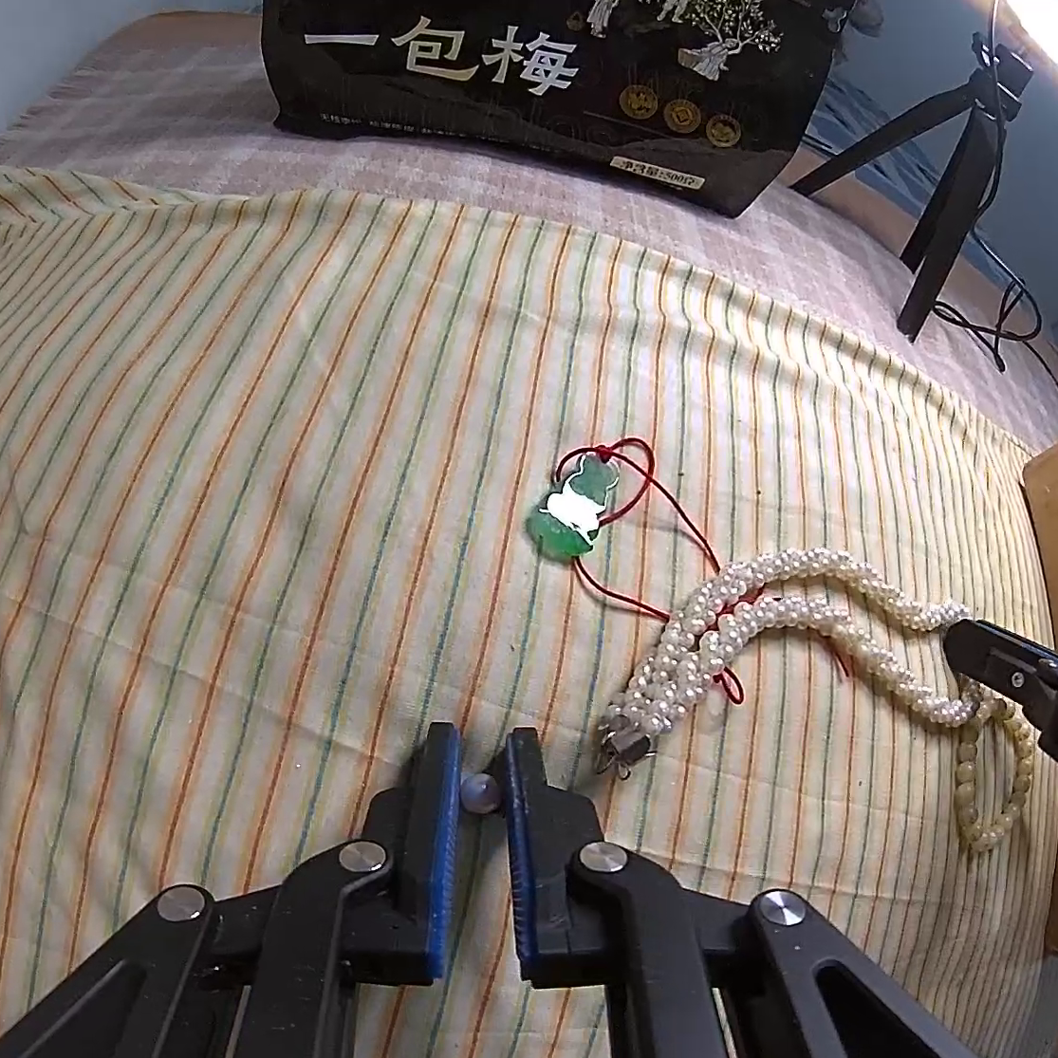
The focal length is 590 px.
Q: How wide does the green pendant at <567, 520> measure?
A: 0.015 meters.
Q: Compute the depth of the striped cloth at <124, 529> in camera coordinates.
A: 0.119 meters.
Q: Can you measure the striped cloth at <124, 529> to the green pendant at <567, 520>?
A: 0.108 meters.
